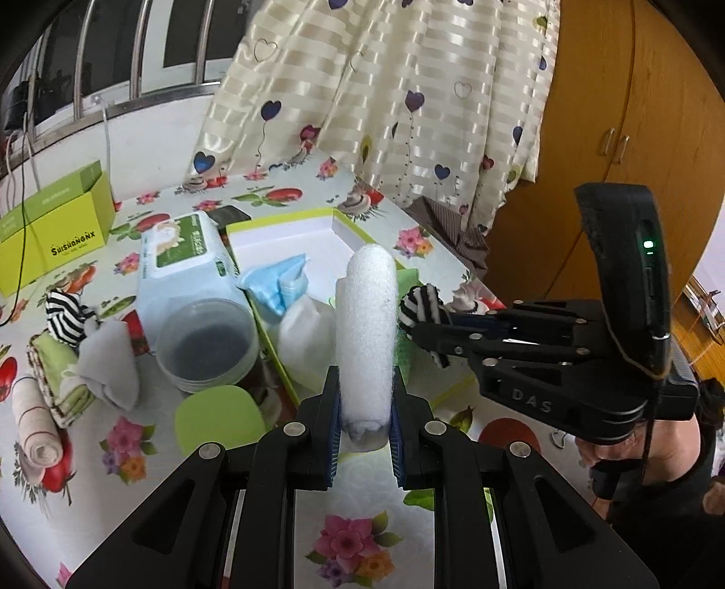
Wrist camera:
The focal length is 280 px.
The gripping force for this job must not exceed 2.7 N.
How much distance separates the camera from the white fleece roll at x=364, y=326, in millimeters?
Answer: ~98 millimeters
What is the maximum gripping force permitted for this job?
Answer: The maximum permitted gripping force is 2.7 N.
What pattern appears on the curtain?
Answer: Hearts and pale stripes
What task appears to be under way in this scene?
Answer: Sorting or tidying rolled cloths
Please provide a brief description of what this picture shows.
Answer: A black gripper holds a rolled white cloth above a table with a floral and fruit-patterned cover, while a hand operates another black gripper device on the right among assorted cloths, containers and boxes.
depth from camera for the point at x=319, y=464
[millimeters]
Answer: ~69 millimeters
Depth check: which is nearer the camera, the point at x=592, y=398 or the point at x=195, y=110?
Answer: the point at x=592, y=398
